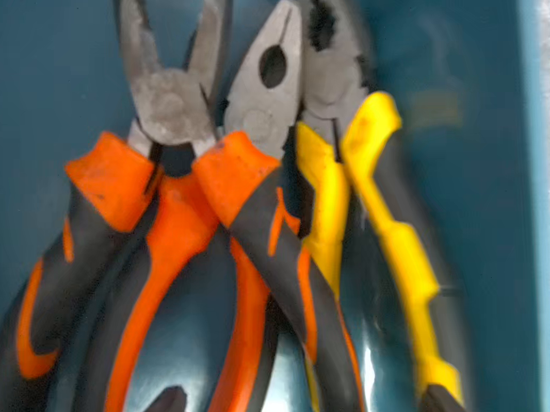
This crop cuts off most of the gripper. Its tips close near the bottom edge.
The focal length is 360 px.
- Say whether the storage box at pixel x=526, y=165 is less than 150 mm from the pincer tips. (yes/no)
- yes
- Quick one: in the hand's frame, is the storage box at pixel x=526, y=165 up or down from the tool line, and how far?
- up by 60 mm
